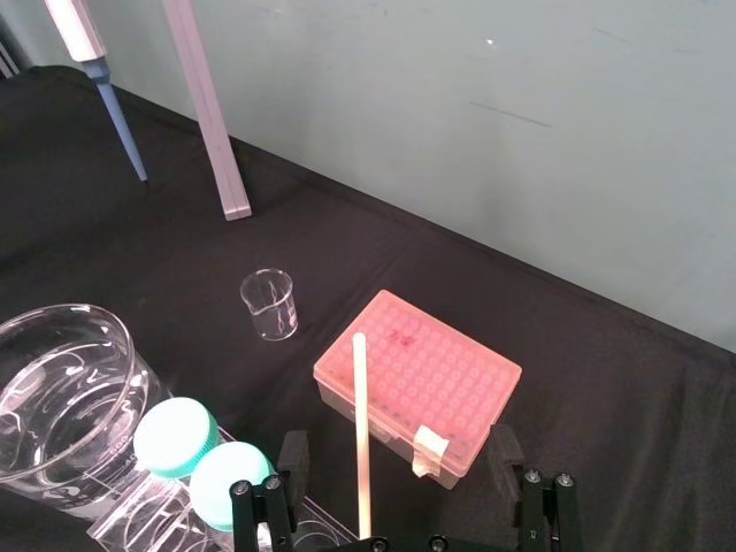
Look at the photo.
distance camera to point (615,278) = 72 centimetres.
distance to point (518,246) minus distance to point (649,198) = 19 centimetres.
camera-to-point (621,335) distance = 38 centimetres.
range to point (274,458) = 32 centimetres.
point (539,389) depth value = 35 centimetres.
camera-to-point (138,183) distance = 49 centimetres.
point (138,183) / point (539,389) distance = 45 centimetres.
